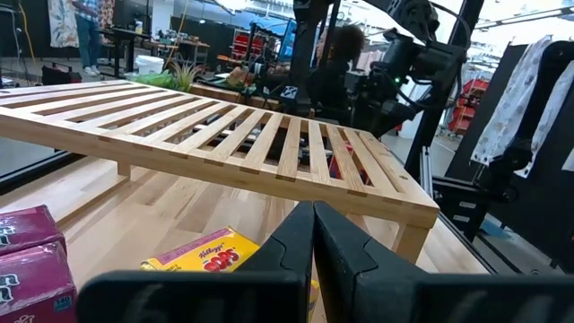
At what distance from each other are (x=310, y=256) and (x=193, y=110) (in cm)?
33.9

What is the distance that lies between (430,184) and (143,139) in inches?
27.63

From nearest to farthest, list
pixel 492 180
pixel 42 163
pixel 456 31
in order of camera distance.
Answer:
1. pixel 42 163
2. pixel 456 31
3. pixel 492 180

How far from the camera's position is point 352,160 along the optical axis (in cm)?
30.1

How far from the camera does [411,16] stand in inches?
20.87

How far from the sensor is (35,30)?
12.025 ft

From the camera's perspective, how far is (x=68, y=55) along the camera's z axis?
4.125 metres

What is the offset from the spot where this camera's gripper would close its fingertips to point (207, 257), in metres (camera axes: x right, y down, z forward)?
(-0.062, 0.042, 0.077)

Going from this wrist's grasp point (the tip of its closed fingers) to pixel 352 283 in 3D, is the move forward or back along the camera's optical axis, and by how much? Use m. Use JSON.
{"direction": "back", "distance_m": 0.049}

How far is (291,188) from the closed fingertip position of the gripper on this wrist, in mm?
120

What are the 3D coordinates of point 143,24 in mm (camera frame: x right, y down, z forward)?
(-2202, -2104, 4371)

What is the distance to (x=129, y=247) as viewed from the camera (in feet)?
1.172

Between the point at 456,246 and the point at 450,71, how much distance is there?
0.314 m

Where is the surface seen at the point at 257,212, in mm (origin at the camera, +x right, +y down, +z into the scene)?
(-54, 84, 503)

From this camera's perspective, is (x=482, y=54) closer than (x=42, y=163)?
No

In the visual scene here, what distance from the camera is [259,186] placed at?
230mm

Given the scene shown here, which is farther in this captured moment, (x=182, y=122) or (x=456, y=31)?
(x=456, y=31)

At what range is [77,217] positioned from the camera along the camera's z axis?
39.0 cm

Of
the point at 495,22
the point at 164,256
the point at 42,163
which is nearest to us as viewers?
the point at 164,256

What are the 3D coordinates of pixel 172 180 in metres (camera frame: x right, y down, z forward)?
(-0.219, 0.033, 0.547)

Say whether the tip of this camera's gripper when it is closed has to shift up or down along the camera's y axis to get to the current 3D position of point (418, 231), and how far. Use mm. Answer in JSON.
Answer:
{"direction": "down", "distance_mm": 36}

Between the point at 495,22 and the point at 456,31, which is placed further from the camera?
the point at 495,22

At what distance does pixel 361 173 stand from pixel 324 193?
94 mm

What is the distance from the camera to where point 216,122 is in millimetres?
336

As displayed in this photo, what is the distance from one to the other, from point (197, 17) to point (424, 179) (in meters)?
4.537

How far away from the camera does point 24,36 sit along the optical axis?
3547mm

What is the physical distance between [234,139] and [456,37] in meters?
0.660
